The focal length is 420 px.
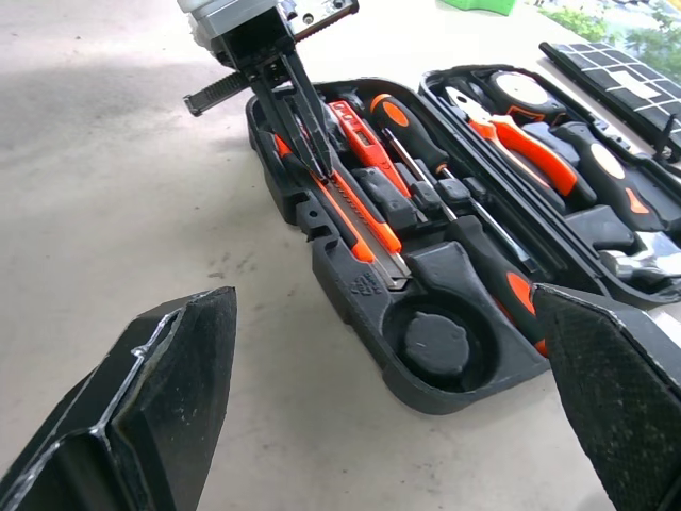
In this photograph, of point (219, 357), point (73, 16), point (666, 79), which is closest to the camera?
point (219, 357)

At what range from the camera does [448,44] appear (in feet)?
1.420

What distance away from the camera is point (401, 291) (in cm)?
22.4

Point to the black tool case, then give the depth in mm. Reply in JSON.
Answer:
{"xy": [358, 285], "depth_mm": 214}

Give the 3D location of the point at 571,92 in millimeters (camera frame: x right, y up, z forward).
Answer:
(236, 167, 412)

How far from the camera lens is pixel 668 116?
0.380 m

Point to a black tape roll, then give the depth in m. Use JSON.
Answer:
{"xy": [431, 342], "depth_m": 0.207}

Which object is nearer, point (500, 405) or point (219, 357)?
point (219, 357)

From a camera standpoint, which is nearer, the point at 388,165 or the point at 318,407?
the point at 318,407

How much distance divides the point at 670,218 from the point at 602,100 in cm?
18.4

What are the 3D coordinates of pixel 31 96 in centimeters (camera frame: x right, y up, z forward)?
(-21.5, 11.5, 29.0)

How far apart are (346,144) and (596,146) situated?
0.609ft

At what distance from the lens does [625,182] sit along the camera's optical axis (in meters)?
0.286

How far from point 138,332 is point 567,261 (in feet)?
0.798

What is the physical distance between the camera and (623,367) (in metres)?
0.067

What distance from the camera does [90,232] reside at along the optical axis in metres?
0.230

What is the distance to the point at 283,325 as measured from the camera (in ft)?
0.709

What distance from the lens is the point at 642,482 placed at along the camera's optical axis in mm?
64

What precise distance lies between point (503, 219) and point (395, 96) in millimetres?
128
